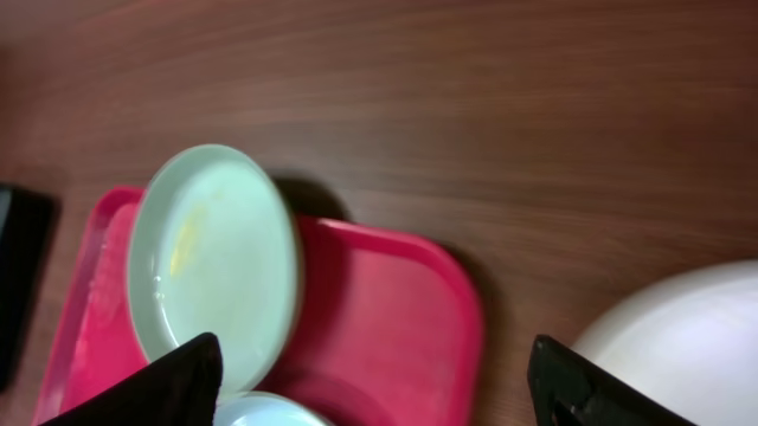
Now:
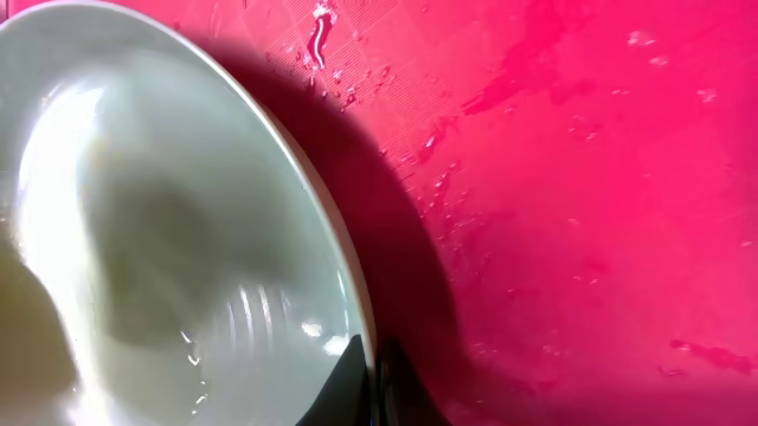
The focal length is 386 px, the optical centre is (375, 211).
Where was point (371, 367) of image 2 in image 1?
on the gripper
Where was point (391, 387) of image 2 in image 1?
on the gripper
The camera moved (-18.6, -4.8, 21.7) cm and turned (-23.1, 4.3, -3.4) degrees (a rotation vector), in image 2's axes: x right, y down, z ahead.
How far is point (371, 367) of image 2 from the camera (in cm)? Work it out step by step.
Match in image 1: it moves with the camera, so can't triangulate
Depth ≈ 8.2 cm
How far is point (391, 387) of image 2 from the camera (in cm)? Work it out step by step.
Match in image 1: it moves with the camera, so can't triangulate
Depth ≈ 6.7 cm
